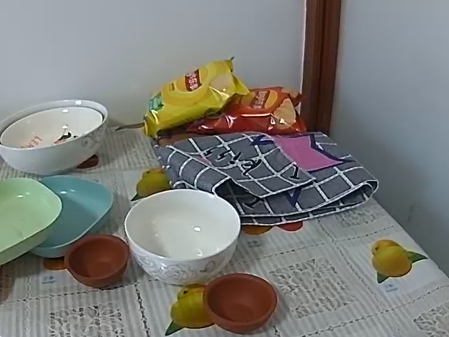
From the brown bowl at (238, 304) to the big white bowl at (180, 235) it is 11.7 cm.
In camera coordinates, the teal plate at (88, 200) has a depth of 56.7 cm.
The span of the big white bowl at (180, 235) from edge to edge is 11.8 cm.
